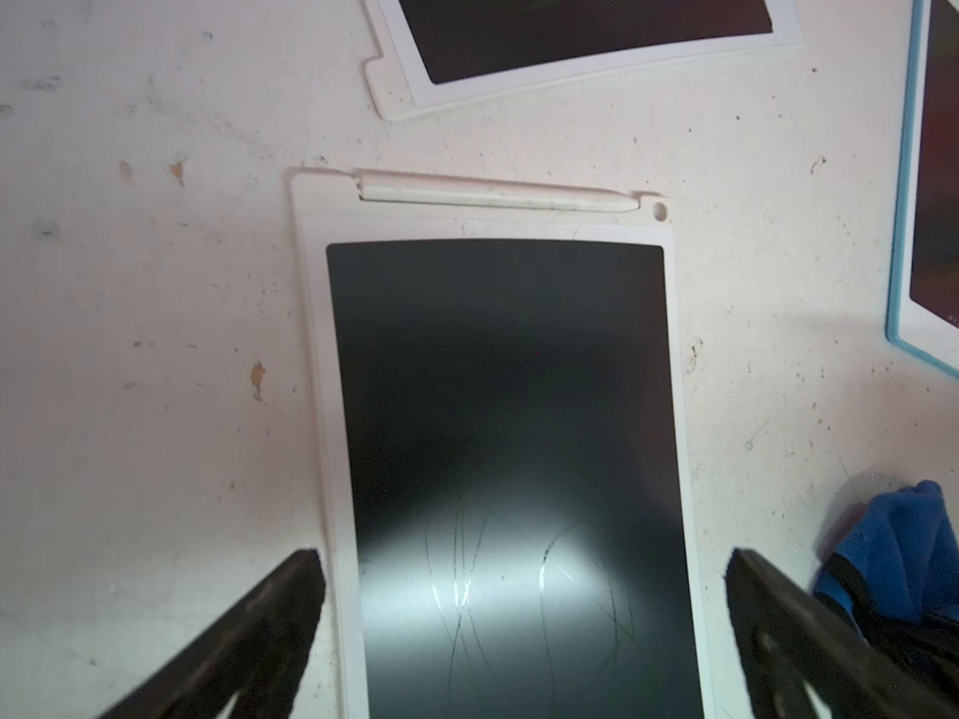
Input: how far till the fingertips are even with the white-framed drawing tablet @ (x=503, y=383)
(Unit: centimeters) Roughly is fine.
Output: Approx. 7 centimeters.
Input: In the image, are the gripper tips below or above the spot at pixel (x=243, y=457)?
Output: Below.
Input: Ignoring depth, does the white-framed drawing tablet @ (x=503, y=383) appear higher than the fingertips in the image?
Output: Yes.
